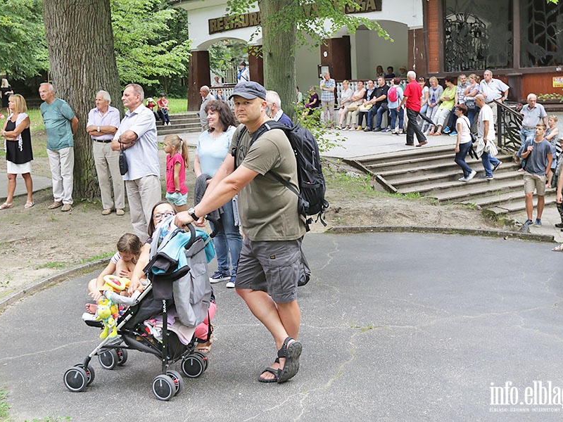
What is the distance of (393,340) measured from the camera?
602cm

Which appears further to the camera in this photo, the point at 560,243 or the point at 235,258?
the point at 560,243

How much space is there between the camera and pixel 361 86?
914 inches

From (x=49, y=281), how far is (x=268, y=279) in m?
3.92

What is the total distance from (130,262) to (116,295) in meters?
0.94

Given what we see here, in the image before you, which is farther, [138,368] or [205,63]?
[205,63]

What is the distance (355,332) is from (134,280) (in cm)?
193

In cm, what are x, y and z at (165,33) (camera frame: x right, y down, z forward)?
(-633, -965, 4031)

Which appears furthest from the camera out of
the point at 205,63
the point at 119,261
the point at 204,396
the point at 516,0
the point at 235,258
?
the point at 205,63

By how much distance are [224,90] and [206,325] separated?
23803 mm

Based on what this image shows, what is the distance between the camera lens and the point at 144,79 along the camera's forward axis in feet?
93.4

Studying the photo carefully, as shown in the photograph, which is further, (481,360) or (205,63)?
(205,63)

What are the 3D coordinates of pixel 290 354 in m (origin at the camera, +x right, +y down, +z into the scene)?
(0.06, 0.99, 5.10)

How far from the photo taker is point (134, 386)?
17.1 ft

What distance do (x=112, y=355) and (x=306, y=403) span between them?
5.16ft

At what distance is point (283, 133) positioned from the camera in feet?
16.6

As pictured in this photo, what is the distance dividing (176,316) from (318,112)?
9441 millimetres

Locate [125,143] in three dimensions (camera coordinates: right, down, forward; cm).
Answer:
(-185, -80, 881)

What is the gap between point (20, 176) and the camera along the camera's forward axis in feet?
49.5

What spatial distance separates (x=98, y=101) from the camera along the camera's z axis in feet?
35.3

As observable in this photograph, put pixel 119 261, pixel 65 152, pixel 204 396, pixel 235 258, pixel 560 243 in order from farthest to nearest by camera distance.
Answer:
pixel 65 152 → pixel 560 243 → pixel 235 258 → pixel 119 261 → pixel 204 396

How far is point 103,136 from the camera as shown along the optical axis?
11.0m

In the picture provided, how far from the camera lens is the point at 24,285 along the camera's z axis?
8.00m
